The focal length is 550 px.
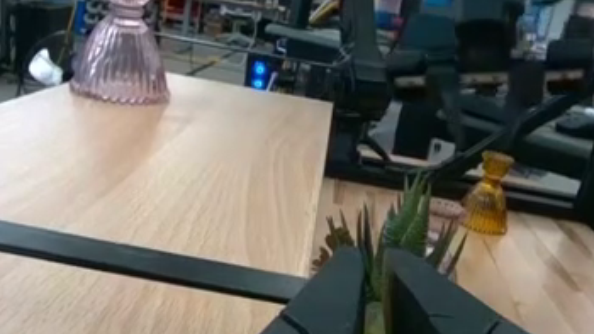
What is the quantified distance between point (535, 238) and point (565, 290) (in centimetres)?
9.8

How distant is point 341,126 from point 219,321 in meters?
0.550

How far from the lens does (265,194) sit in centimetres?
26.2

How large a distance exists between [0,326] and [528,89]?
464 mm

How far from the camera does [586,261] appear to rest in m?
0.523

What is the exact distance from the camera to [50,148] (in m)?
0.269

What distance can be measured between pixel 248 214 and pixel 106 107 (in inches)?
6.05

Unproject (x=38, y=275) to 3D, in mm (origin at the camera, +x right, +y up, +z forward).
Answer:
(-78, -33, 169)

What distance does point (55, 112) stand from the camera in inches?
12.52

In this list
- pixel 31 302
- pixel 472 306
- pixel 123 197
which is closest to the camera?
pixel 472 306

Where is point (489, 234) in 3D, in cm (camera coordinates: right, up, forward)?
(20.3, -7.1, 56.6)

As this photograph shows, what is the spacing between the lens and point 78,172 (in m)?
0.250

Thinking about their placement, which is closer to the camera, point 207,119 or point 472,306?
point 472,306

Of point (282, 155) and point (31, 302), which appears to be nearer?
point (31, 302)

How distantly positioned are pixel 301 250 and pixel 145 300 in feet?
0.223

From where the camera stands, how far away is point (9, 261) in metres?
0.173

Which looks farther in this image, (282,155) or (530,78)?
(530,78)

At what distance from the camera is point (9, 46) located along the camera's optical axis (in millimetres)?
3208

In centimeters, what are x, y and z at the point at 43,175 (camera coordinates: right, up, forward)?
(-10.8, -0.4, 23.9)

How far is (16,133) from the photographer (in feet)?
0.920

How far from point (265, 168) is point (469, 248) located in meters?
0.293

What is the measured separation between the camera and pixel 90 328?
151 mm

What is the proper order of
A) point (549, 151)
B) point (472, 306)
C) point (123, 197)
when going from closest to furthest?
point (472, 306), point (123, 197), point (549, 151)
